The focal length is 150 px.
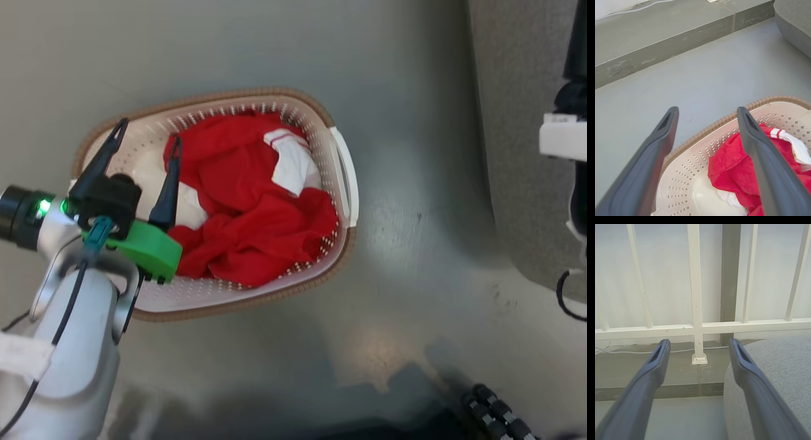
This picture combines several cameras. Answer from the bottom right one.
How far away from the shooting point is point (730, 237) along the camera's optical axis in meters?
0.649

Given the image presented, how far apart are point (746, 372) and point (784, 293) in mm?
909

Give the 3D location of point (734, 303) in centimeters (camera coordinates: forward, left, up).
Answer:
(79.0, -16.6, 15.0)

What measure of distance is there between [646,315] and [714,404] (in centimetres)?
44.8

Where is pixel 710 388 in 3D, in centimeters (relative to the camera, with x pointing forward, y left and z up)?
(59.1, -2.8, -22.9)

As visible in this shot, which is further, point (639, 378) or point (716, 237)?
point (716, 237)

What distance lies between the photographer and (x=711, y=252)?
0.735 m

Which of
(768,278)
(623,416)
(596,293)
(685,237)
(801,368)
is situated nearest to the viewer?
(623,416)

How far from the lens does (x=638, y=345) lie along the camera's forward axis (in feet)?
2.898

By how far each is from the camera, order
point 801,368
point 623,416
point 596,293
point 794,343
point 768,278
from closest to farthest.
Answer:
point 623,416, point 801,368, point 794,343, point 596,293, point 768,278

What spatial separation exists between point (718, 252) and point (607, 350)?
2.734 ft

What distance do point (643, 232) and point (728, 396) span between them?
0.773 m

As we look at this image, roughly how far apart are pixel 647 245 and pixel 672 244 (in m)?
0.119

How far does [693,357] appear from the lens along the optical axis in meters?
0.706

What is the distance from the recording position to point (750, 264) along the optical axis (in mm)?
539

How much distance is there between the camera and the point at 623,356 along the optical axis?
2.485 feet

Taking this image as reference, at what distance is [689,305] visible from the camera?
829 mm

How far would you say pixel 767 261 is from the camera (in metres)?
0.762

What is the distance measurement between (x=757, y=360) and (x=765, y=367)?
0.026 metres

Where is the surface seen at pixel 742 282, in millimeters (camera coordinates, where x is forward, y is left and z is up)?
(757, -199, 254)

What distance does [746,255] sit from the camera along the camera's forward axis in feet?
2.295

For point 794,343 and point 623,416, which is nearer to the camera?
point 623,416
